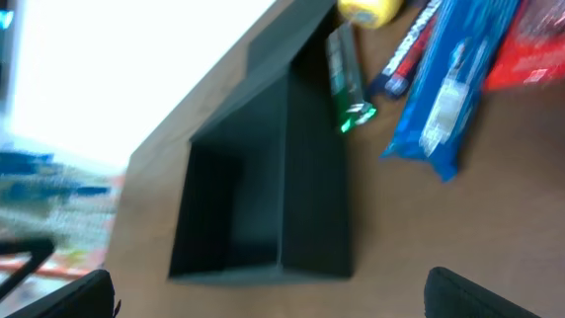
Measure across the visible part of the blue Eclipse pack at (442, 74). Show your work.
Actual size ≈ 4.3 cm
Endpoints: (420, 66), (481, 90)
Size in pixels = √((481 - 420)² + (90 - 66)²) = 66 px
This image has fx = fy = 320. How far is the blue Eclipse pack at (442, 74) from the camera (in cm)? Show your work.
Distance from the camera = focal length · actual size / size in pixels = 320 · 4.3 / 66 = 20.8 cm
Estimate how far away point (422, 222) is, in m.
0.234
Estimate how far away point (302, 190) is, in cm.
26.3
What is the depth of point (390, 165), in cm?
26.7
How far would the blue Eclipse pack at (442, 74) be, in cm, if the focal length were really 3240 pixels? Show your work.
Distance from the camera = focal length · actual size / size in pixels = 3240 · 4.3 / 66 = 211.1 cm
